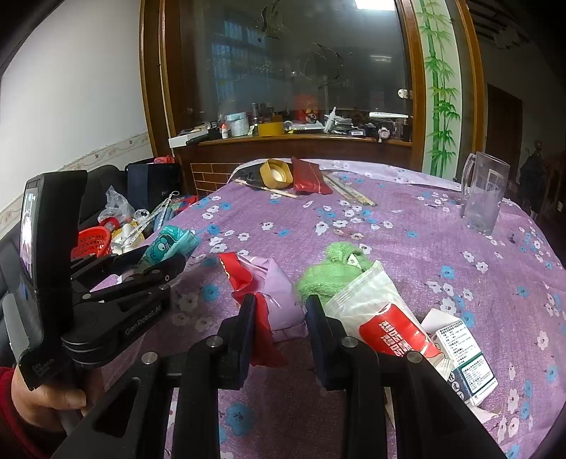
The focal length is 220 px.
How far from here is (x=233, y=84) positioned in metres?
0.903

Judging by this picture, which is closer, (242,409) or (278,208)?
(242,409)

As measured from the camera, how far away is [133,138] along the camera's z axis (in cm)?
120.5

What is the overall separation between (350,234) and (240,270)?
0.227 metres

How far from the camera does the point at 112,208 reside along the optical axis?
861 mm

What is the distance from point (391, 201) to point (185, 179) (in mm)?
1164

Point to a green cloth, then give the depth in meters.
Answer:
(329,272), 0.172 meters

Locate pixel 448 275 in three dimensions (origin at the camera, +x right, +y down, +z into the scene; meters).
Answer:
(0.224, 0.042, 0.220)

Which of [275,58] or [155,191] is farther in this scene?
[155,191]

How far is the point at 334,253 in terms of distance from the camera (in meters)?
0.196

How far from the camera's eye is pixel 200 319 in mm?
207

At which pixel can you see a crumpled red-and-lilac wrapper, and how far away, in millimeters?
(272, 293), 115 millimeters

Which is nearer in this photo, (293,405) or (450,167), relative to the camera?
(293,405)

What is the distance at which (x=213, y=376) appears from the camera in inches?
2.45

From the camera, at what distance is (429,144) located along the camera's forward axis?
2.227ft

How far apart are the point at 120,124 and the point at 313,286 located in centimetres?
172.2

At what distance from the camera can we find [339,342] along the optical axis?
77 millimetres

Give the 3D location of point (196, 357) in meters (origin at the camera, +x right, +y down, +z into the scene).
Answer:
(-0.030, 0.041, 0.067)

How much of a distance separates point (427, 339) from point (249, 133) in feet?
3.357
